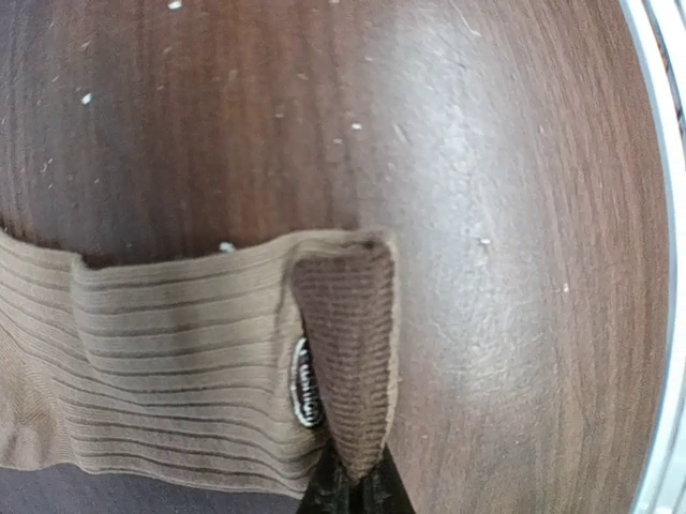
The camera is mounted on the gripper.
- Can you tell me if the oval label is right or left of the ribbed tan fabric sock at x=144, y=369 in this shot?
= right
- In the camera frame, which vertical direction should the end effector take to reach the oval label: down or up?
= up
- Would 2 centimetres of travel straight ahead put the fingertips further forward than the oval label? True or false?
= True
